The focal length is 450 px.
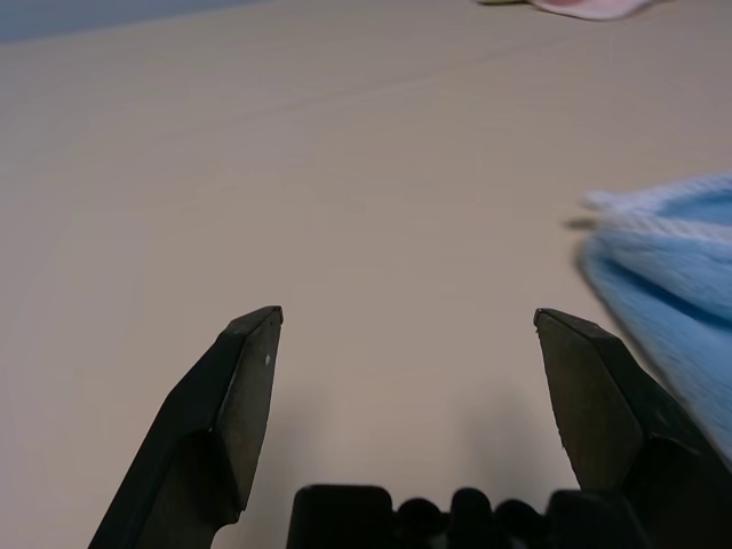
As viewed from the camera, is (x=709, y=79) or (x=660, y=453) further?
(x=709, y=79)

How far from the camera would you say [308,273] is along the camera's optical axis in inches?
9.45

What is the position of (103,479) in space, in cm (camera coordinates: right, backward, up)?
(-9.6, -16.2, -7.2)

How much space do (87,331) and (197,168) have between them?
160 mm

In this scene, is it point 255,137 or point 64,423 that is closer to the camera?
point 64,423

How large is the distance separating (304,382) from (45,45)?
2.402 ft

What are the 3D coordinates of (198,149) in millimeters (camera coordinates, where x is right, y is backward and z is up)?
(-137, -360, 107)

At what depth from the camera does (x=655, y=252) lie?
8.14 inches

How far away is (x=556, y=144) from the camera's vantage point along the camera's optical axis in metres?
0.338

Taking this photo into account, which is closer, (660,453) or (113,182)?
(660,453)

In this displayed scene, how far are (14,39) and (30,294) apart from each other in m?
0.662

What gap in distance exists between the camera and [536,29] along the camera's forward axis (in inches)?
22.73

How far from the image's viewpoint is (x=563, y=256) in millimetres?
241

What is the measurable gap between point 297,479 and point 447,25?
2.070 feet

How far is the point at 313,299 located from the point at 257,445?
134 millimetres

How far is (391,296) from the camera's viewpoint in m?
0.224

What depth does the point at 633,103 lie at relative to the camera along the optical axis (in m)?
0.391

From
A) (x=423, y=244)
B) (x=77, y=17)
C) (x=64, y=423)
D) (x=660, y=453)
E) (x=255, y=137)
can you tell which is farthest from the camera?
(x=77, y=17)

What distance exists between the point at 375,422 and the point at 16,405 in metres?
0.152

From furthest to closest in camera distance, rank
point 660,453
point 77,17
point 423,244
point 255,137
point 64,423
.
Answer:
point 77,17 → point 255,137 → point 423,244 → point 64,423 → point 660,453

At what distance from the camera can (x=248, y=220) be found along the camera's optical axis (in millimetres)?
280

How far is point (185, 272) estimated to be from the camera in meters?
0.246

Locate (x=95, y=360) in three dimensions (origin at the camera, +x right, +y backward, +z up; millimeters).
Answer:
(-124, -203, -36)
